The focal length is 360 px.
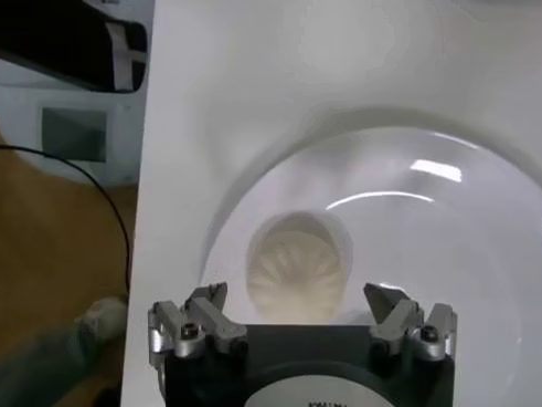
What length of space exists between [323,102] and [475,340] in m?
0.240

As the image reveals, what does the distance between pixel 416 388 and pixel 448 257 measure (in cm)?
19.9

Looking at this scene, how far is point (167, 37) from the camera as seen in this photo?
33.5 centimetres

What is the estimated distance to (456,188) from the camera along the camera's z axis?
29.2 centimetres

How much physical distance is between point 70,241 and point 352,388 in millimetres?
1228

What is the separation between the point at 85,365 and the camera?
3.137ft

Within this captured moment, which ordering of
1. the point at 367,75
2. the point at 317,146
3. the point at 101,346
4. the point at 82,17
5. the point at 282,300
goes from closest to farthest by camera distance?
the point at 282,300 → the point at 317,146 → the point at 367,75 → the point at 82,17 → the point at 101,346

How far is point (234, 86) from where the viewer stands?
1.075 ft

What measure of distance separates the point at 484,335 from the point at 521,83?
21.7 cm

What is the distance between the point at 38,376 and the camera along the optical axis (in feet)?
2.760

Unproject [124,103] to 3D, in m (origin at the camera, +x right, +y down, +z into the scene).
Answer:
(-0.347, -0.236, 0.862)

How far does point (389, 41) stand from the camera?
0.315m

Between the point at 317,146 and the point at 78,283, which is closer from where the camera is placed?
the point at 317,146

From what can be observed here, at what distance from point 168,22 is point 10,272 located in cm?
119.6

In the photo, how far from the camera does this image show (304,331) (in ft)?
0.521

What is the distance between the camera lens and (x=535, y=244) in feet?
0.930

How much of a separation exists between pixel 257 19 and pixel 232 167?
5.36 inches

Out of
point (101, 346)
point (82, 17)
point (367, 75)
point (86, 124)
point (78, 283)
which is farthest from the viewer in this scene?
point (78, 283)

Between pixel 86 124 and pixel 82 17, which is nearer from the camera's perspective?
pixel 82 17

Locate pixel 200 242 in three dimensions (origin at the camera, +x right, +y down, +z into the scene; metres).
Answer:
(-0.063, 0.035, 0.326)

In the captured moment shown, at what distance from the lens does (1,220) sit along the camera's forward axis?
1.189 m

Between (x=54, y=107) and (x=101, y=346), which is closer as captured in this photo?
(x=54, y=107)

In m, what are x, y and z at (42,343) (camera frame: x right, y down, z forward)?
(-0.584, 0.357, 0.929)
